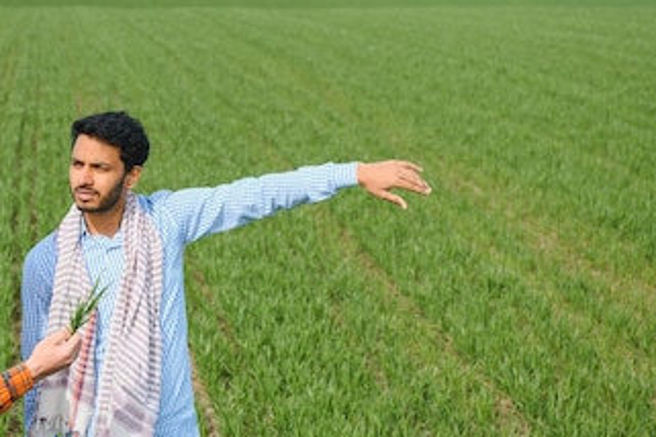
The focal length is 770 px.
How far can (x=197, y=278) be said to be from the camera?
840 cm

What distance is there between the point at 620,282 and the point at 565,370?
2.35 meters

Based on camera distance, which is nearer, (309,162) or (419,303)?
(419,303)

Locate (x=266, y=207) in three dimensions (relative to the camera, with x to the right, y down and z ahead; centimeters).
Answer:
(-25, -5, 311)

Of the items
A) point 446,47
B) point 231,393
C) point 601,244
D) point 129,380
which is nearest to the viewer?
point 129,380

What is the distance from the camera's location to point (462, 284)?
8.13 metres

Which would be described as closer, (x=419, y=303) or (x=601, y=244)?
(x=419, y=303)

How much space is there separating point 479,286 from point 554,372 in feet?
5.97

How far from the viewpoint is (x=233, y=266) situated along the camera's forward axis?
8.46 m

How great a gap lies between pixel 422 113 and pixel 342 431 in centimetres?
1189

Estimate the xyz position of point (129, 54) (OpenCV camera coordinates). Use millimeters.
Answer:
(-6464, -5363, 24440)

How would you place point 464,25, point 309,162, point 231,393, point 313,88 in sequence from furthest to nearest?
1. point 464,25
2. point 313,88
3. point 309,162
4. point 231,393

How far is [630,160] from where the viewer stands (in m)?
13.1

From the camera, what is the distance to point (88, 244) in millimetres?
2870

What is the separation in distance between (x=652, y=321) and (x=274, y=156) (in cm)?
720

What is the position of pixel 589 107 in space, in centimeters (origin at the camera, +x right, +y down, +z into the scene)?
(564, -244, 1714)

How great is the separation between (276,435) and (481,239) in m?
4.94

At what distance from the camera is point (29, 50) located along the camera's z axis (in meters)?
25.3

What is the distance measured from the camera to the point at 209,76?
2053 centimetres

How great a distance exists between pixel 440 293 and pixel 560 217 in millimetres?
3266

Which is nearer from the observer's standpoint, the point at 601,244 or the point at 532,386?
the point at 532,386

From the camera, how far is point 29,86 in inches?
757

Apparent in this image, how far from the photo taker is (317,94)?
18.5m
